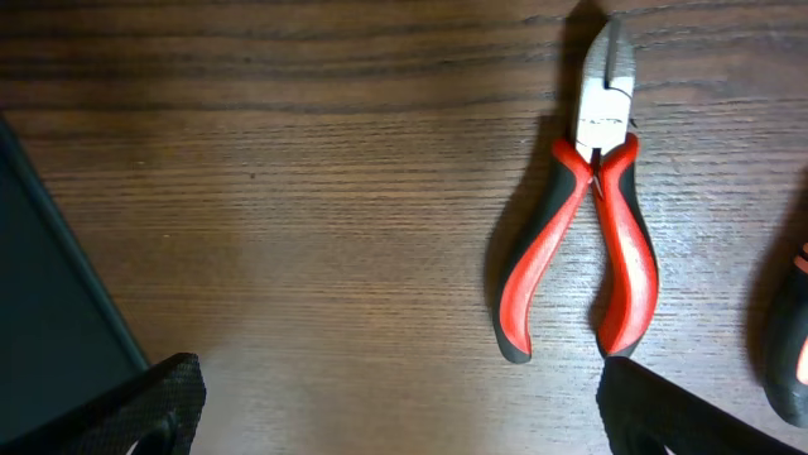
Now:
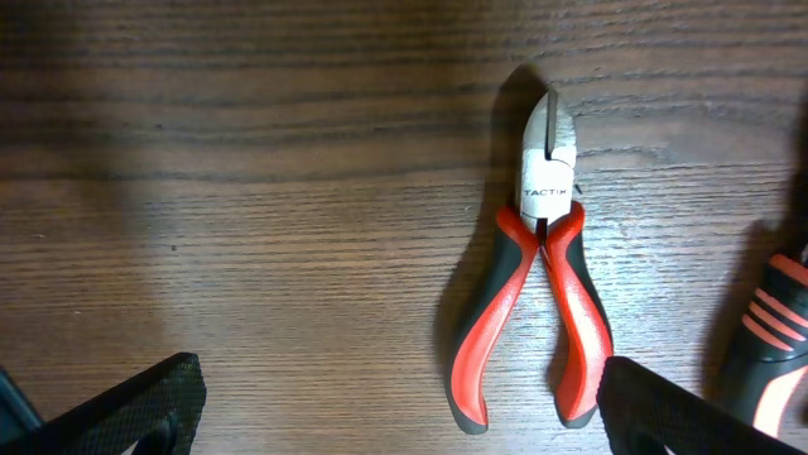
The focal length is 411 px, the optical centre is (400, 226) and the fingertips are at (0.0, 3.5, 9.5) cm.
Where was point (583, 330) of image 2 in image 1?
[630, 267]
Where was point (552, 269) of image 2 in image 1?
[602, 204]
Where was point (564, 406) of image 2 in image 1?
[606, 341]
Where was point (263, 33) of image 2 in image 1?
out of view
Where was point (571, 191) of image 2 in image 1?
[626, 123]
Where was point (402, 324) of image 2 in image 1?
[455, 255]
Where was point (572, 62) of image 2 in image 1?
out of view
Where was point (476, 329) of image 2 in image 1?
[523, 264]
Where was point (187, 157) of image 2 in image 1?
[270, 88]
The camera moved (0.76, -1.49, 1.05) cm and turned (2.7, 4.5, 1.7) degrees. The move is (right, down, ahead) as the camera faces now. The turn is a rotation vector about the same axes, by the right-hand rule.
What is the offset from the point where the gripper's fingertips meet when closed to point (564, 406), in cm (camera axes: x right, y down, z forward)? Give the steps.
Match in image 1: (606, 341)
Lens distortion: small
Without the rotation = (606, 341) rotated by (-2.7, -4.5, -1.7) degrees = (573, 352)
Shift in y = 352 − 406 = -54 px
Pixels from centre = 352 − 226 = 126 px
Depth = (focal length × move down − pixels from centre × move ahead) ÷ shift = (411 × (-1.49) − 126 × 1.05) ÷ (-54) = (-612.39 − 132.3) ÷ (-54) = -744.69 ÷ (-54) = 13.8 cm
Right of the camera = (x − centre x) × depth ÷ focal length = (564 − 400) × 13.8 ÷ 411 = 5.5 cm
Down from the camera = (y − centre y) × depth ÷ focal length = (406 − 226) × 13.8 ÷ 411 = 6.0 cm
From the fingertips = (right, down, depth) − fingertips = (5.5, 6.0, 13.8) − (0.0, 3.5, 9.5) = (5.5, 2.5, 4.3) cm
Between the fingers? no
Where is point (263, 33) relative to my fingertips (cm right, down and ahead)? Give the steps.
Match in image 1: out of view, so can't triangulate
Estimated depth ≈ 9.2 cm
Right of the camera = (x − centre x) × depth ÷ focal length = (263 − 400) × 9.2 ÷ 411 = -3.1 cm
Down from the camera = (y − centre y) × depth ÷ focal length = (33 − 226) × 9.2 ÷ 411 = -4.3 cm
From the fingertips = (right, down, depth) − fingertips = (-3.1, -4.3, 9.2) − (0.0, 3.5, 9.5) = (-3.1, -7.8, -0.3) cm
Between the fingers? no
